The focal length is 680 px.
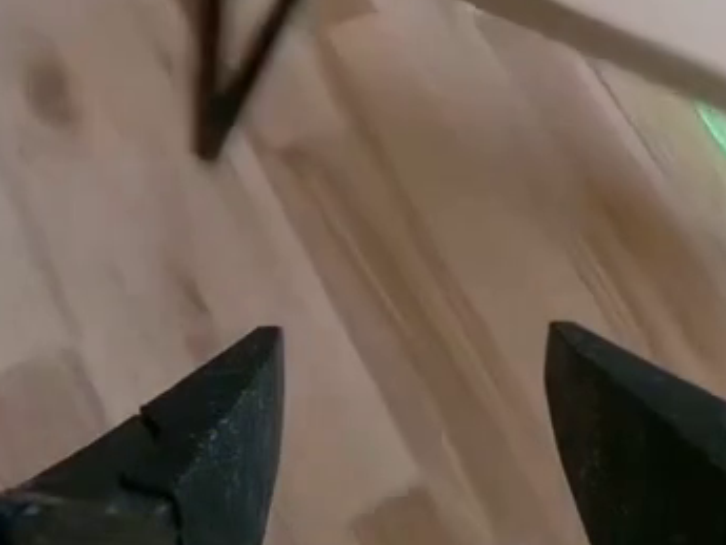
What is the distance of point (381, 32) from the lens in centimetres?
31.6

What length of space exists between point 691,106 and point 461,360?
7.10 inches

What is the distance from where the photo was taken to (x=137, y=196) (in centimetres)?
26.8

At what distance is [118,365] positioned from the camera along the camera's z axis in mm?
246

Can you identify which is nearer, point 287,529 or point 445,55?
point 287,529

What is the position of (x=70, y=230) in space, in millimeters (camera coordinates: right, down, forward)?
(-110, -16, 259)

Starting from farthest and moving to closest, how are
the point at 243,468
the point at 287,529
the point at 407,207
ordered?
the point at 407,207 → the point at 287,529 → the point at 243,468

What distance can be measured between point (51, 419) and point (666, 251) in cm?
25.6

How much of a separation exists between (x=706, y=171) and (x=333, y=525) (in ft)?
0.764

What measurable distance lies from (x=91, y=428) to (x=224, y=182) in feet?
0.344

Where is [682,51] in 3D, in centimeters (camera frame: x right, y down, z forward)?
(7.1, -4.9, 15.1)

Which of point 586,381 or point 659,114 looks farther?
point 659,114

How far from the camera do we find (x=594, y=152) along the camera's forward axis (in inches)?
12.40

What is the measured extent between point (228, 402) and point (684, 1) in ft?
0.449

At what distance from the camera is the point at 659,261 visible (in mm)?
302

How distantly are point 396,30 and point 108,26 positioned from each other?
0.424 ft

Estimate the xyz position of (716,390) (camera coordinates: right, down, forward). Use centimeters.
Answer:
(14.5, 4.8, 28.6)

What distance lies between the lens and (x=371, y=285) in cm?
27.4

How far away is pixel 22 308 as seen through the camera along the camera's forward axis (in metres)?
0.246

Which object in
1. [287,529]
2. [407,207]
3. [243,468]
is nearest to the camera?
[243,468]

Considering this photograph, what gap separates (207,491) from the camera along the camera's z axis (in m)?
0.069

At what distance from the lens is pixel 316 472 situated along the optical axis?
0.809ft

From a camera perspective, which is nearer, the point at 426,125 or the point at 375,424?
the point at 375,424
